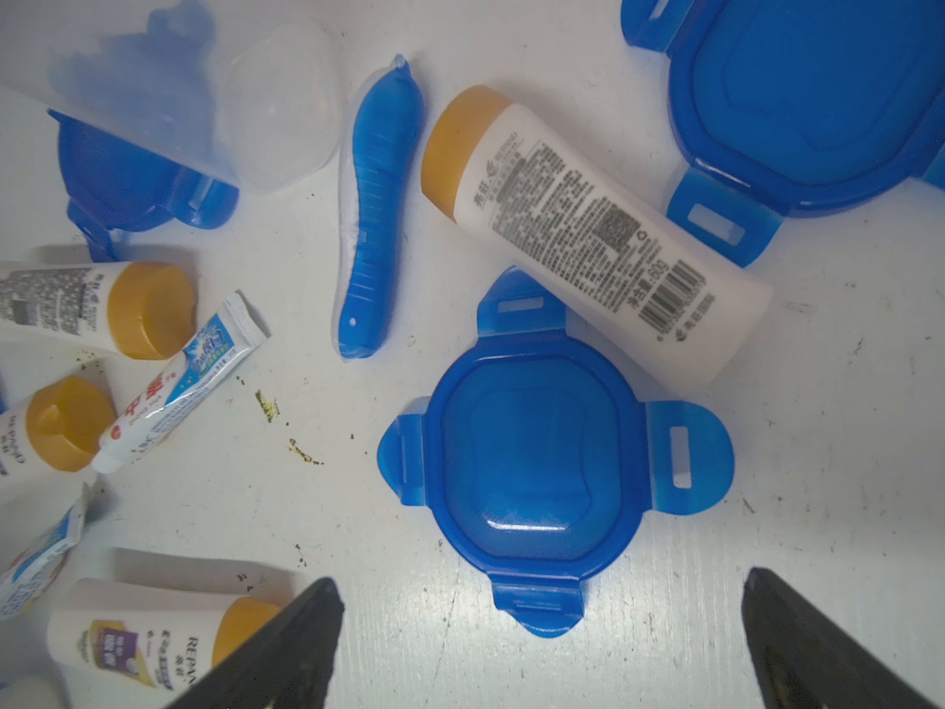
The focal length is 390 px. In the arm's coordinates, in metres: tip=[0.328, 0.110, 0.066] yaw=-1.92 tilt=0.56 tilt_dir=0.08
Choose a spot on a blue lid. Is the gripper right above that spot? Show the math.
Blue lid: at (533, 453)
Going straight down, the gripper lands at: (551, 533)
Offset right in the picture ~ -0.006 m
Offset up in the picture ~ 0.025 m
Picture right, in the arm's axes = (cos(yaw), sin(yaw)) = (cos(-1.92), sin(-1.92)) = (-0.342, -0.940)
Picture up, in the arm's axes = (-sin(yaw), cos(yaw)) = (0.940, -0.342)
Move = offset right * picture right + offset up * picture up = -0.006 * (-0.342, -0.940) + 0.025 * (0.940, -0.342) = (0.026, -0.003) m
Goal = tip + move = (0.328, 0.110) + (0.026, -0.003) = (0.354, 0.107) m
Length of the move = sqrt(0.026**2 + (-0.003)**2) = 0.026 m
Lined up (within 0.02 m)? 0.026 >= 0.02, so no
